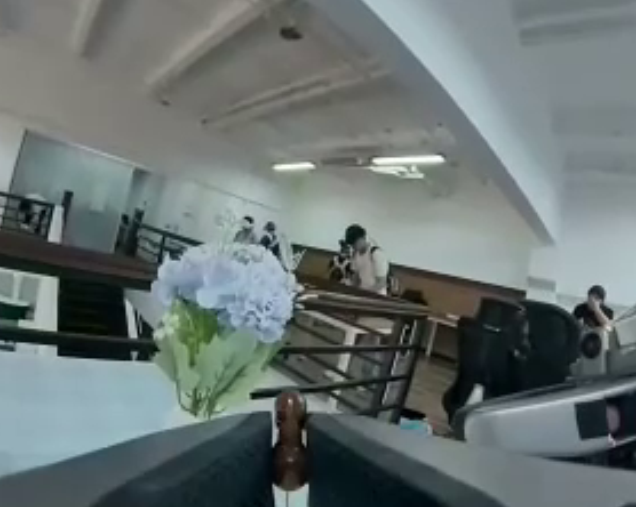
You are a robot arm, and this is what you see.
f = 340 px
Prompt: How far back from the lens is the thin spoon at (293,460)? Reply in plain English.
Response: Along the camera's viewing axis, the thin spoon at (293,460) is 0.10 m out.

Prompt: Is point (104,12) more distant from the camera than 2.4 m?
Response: yes

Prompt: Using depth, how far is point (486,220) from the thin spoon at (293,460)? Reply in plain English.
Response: Taking depth into account, point (486,220) and the thin spoon at (293,460) are 5.51 m apart.

